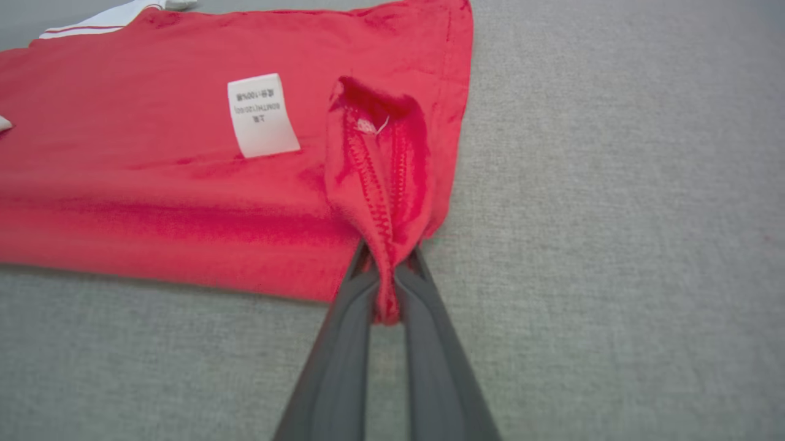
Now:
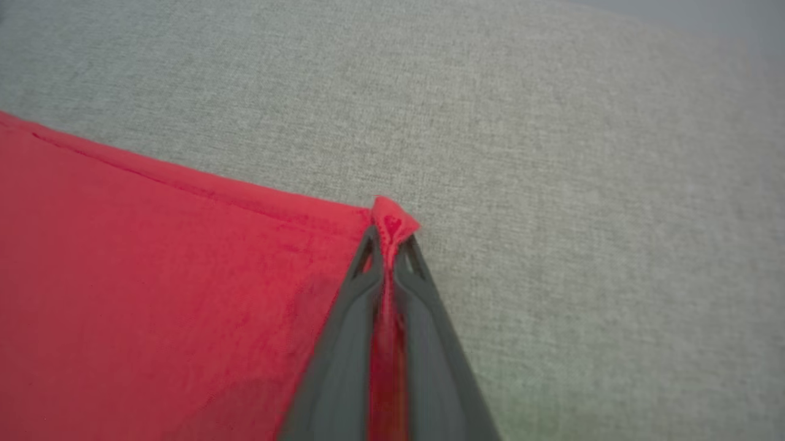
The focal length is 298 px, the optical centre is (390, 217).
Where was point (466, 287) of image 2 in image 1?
[482, 52]
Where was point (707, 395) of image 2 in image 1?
[624, 76]
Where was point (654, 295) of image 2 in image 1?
[583, 48]
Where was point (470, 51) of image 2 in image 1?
out of view
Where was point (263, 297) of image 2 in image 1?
[383, 60]
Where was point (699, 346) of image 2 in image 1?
[614, 62]
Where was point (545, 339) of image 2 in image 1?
[527, 63]
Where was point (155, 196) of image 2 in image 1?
[318, 41]
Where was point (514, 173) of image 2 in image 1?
[498, 19]
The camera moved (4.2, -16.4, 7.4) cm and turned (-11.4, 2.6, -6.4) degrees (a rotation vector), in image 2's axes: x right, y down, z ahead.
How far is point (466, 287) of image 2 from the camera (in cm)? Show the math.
Match in image 1: (482, 52)
Lens distortion: small
Without the rotation = (482, 52) rotated by (11.4, -2.6, 6.4) degrees = (503, -20)
Disparity in y = -20 − 287 = -307 px
Pixels from centre = -20 − 217 = -237 px
Depth = (focal length × move down − pixels from centre × move ahead) / disparity = (298 × (-16.4) − (-237) × 7.4) / (-307) = (-4887.2 − (-1753.8)) / (-307) = -3133.4 / (-307) = 10.2 cm
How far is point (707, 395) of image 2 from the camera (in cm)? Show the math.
Match in image 1: (624, 76)
Lens distortion: too large to triangulate
Depth ≈ 9.1 cm
